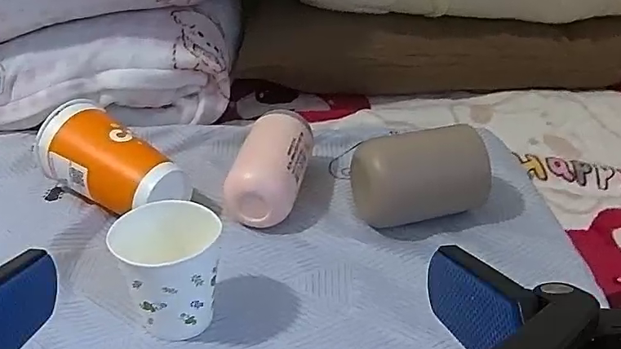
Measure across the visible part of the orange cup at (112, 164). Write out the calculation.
Physical span ≈ 6.6 cm
Opposite edges: (88, 197), (134, 136)
Span in pixels = √((134 - 88)² + (197 - 136)²) = 76 px
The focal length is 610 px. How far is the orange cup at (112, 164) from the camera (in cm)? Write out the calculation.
Distance from the camera = focal length · physical span / span in pixels = 610 · 6.6 / 76 = 53.0 cm
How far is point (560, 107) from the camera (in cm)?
67.8
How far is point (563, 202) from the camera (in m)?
0.536
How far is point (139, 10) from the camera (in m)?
0.643
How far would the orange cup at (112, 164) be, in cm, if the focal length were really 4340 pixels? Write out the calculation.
Distance from the camera = focal length · physical span / span in pixels = 4340 · 6.6 / 76 = 376.9 cm
